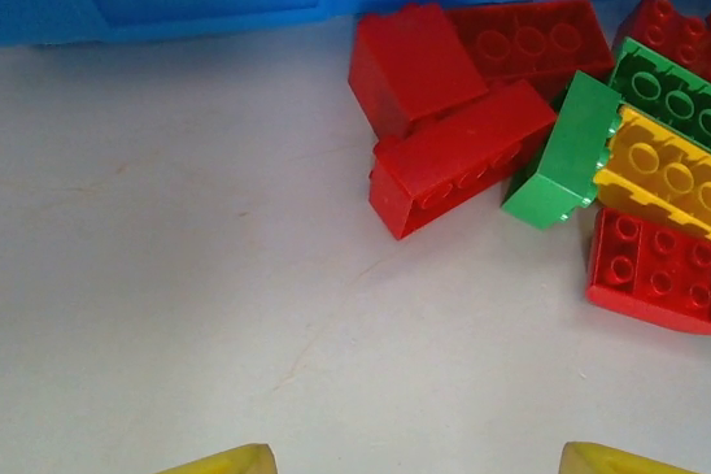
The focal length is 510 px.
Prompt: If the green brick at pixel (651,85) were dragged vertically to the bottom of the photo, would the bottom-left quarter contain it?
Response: No.

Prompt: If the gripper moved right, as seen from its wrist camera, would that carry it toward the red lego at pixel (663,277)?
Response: Yes.

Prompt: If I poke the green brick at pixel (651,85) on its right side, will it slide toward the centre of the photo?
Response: Yes.

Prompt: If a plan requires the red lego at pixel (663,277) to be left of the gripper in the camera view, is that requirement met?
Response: No.

